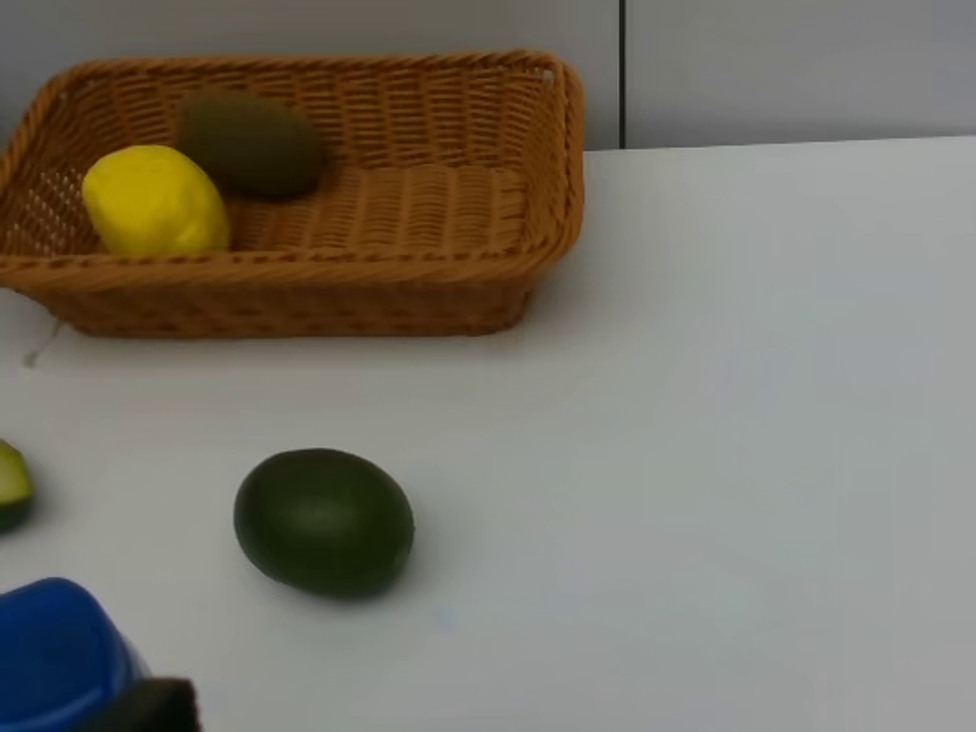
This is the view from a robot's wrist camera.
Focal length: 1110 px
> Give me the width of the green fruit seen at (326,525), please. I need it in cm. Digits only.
7.2
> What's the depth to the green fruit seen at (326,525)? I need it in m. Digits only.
0.426
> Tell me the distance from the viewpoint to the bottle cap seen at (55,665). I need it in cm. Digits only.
24.9
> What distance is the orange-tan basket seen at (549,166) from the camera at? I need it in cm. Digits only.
60.1
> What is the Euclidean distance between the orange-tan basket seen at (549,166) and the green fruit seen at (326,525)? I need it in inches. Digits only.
10.4
